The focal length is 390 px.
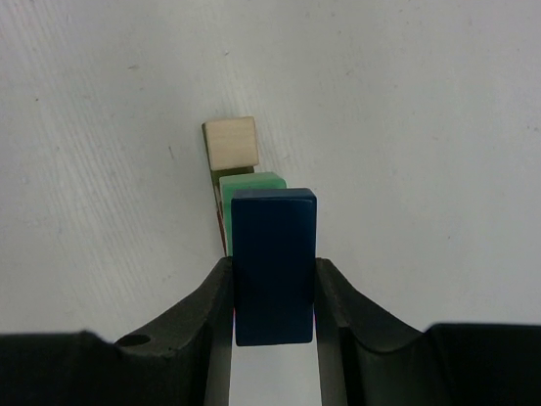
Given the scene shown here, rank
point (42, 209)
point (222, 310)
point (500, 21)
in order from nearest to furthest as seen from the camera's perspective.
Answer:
point (222, 310)
point (42, 209)
point (500, 21)

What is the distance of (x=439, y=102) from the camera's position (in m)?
0.305

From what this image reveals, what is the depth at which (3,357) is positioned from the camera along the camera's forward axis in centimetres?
3.3

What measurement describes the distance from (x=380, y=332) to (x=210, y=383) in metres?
0.034

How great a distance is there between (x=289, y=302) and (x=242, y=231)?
31mm

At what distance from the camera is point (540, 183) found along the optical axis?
1.094 feet

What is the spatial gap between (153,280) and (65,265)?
0.204ft

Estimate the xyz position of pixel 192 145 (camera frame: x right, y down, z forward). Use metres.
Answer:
(-0.056, -0.041, 0.280)

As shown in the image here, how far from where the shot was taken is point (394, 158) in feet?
1.006

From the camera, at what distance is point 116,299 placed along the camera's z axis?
28.9cm

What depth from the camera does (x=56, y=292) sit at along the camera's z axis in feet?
0.921

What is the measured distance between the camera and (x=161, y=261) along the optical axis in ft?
0.950

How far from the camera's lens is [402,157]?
1.009 feet

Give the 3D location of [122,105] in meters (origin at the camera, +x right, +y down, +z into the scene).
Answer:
(-0.102, -0.067, 0.268)

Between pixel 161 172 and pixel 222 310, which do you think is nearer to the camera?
pixel 222 310

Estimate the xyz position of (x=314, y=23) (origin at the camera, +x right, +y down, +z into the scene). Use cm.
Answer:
(3.2, -13.0, 28.0)

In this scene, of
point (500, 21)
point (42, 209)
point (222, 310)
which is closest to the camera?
point (222, 310)

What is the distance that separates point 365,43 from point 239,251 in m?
0.225

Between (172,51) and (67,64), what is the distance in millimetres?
69

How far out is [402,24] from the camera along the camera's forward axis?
29.1 centimetres

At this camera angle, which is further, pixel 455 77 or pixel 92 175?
pixel 455 77

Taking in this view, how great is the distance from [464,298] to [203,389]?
1.096ft

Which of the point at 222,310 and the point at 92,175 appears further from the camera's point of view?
the point at 92,175
